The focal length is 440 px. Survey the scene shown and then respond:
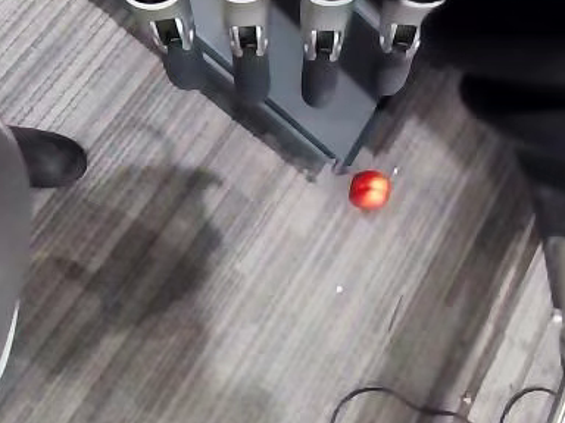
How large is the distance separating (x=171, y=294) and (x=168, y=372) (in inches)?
4.32

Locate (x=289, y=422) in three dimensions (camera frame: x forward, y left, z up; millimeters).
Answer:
(713, -12, -334)

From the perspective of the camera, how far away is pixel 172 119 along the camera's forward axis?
64.4 centimetres

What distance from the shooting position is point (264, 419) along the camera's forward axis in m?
0.698

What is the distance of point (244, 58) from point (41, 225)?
525 mm

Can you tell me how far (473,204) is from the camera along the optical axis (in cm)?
85.4

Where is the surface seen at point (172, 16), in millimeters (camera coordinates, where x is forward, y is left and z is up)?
(130, 32, 57)

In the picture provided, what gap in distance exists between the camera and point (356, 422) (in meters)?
0.760

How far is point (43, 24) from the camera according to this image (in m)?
0.587

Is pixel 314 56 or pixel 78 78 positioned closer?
pixel 314 56

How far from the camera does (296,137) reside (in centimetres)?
56.0

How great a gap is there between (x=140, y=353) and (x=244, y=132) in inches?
13.79

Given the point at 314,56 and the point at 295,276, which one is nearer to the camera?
the point at 314,56

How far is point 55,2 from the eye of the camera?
1.940 feet

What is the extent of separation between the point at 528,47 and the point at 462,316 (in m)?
0.876

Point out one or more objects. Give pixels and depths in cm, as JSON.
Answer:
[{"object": "red ball", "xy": [368, 188], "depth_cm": 70.4}]

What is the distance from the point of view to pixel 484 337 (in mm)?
865

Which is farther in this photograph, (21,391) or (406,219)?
(406,219)
